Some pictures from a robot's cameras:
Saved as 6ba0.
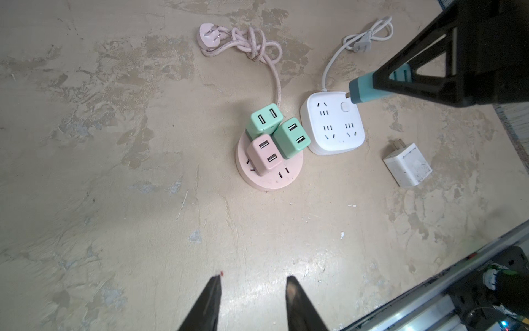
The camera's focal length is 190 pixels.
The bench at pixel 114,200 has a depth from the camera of 24 cm.
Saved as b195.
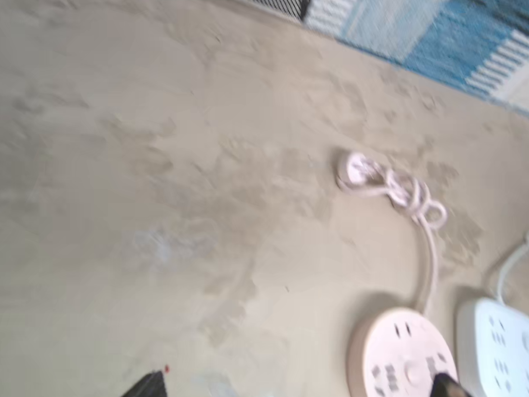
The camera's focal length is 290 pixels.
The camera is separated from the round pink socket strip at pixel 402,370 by 24 cm.
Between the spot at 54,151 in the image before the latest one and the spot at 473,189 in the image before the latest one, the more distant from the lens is the spot at 473,189 in the image before the latest one.
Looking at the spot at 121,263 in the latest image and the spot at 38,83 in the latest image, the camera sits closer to the spot at 121,263 in the latest image.
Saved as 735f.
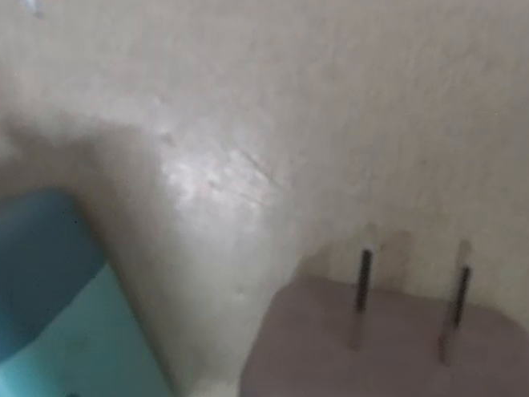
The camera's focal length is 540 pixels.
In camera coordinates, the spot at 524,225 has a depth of 8 cm.
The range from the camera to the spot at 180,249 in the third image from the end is 25 cm.
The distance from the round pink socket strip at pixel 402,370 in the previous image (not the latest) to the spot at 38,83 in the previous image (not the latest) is 42 cm.
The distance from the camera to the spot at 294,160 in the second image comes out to 34 cm.
